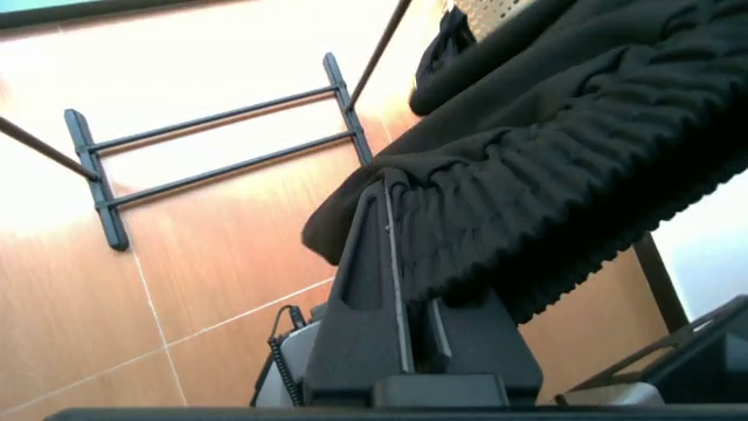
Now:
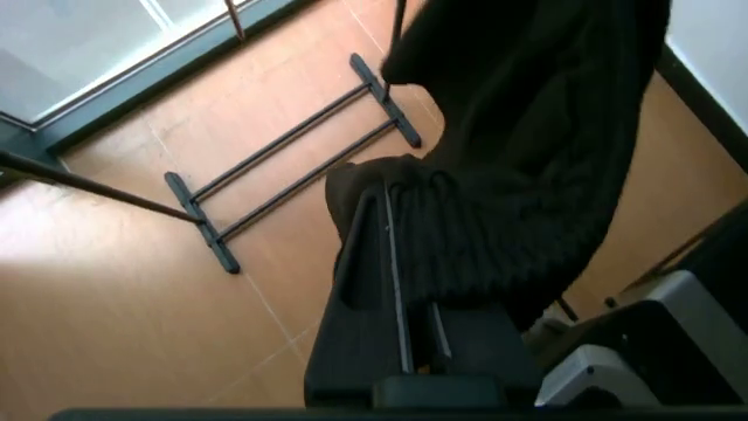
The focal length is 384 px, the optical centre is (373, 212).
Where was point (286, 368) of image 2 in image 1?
[150, 377]
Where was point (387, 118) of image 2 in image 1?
[345, 129]
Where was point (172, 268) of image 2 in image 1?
[38, 224]
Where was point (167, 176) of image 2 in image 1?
[69, 112]
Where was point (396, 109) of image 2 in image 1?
[357, 123]
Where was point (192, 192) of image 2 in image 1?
[95, 141]
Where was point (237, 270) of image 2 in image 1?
[124, 247]
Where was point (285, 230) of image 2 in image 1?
[197, 216]
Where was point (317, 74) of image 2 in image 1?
[283, 60]
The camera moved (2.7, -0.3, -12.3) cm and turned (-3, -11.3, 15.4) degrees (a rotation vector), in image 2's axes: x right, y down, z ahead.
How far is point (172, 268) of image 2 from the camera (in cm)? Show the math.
Same point in image 1: (38, 224)
Lens distortion: small
Corrected for the turn = (38, 224) rotated by (3, 11.3, -15.4) degrees = (164, 271)
Parallax in x = 164 − 172 = -8 px, too small to triangulate
Depth by eye ≈ 147.1 cm
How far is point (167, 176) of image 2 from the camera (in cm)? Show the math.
Same point in image 1: (69, 112)
Lens distortion: small
Corrected for the turn = (69, 112) rotated by (3, 11.3, -15.4) degrees = (159, 170)
Parallax in x = 159 − 167 = -8 px, too small to triangulate
Depth by eye ≈ 150.4 cm
